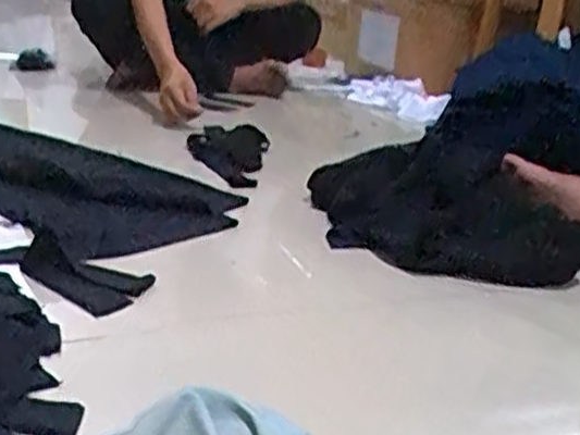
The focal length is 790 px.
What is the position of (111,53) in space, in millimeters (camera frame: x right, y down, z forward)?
(-544, -499, 2393)

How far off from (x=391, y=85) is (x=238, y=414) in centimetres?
226.9

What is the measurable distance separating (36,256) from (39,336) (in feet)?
0.728

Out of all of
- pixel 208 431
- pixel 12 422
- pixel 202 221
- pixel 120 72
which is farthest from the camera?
pixel 120 72

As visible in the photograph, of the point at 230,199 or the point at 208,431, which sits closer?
the point at 208,431

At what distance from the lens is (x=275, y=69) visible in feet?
8.094

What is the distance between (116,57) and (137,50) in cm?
14.6

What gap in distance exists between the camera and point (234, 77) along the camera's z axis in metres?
2.510

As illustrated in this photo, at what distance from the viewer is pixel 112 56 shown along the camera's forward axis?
7.806 feet

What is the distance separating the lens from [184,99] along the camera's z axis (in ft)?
6.148

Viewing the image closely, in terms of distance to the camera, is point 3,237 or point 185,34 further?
point 185,34

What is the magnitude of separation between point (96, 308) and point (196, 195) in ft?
1.489

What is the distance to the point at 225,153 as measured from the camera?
5.581 feet

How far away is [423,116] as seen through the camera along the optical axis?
7.619 ft

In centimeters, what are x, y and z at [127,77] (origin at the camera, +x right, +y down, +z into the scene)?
(-46.8, -40.4, 226.9)

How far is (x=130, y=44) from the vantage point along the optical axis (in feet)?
7.544

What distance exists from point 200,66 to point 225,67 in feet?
0.383

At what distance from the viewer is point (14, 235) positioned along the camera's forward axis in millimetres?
1124

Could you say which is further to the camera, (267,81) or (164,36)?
(267,81)

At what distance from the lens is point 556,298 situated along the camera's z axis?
1.018 meters

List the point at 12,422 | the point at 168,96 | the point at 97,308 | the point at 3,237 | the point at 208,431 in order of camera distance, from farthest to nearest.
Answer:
the point at 168,96 → the point at 3,237 → the point at 97,308 → the point at 12,422 → the point at 208,431

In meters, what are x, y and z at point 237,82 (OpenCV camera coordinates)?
(-0.165, -0.427, 2.493)

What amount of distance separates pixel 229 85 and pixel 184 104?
638mm
